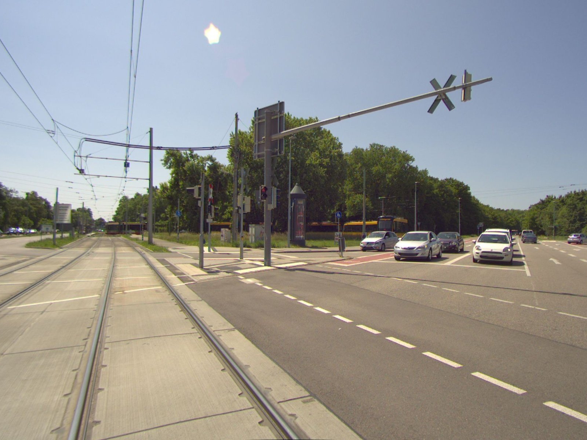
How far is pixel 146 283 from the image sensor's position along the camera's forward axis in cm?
974

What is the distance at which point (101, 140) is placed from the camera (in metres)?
26.3

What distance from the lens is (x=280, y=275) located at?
11315 millimetres

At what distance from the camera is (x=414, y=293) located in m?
8.29

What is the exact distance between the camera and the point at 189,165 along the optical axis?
171ft

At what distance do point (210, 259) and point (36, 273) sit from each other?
258 inches

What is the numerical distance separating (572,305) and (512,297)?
42.6 inches

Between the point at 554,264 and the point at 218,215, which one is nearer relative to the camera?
the point at 554,264

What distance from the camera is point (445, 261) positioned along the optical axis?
16.1 m

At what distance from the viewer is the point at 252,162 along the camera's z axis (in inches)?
2011

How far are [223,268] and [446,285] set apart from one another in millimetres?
7237

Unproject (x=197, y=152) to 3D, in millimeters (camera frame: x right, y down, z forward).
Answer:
(-14493, -9806, 54374)

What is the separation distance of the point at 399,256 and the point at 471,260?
11.1 feet

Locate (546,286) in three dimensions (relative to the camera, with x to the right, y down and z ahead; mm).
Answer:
(6747, 1701, 9635)

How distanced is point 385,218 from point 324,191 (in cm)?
1650

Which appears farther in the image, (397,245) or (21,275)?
(397,245)

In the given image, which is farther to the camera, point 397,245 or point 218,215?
point 218,215

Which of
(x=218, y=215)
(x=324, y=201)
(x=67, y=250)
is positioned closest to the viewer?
(x=67, y=250)

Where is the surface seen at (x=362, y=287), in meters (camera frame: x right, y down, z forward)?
(1.69, 1.59, 8.82)

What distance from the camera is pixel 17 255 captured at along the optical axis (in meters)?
18.5

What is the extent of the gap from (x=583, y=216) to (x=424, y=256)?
276ft

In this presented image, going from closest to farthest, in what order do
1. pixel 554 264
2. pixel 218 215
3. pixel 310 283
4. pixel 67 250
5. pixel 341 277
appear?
1. pixel 310 283
2. pixel 341 277
3. pixel 554 264
4. pixel 67 250
5. pixel 218 215

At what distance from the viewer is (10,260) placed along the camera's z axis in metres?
15.7
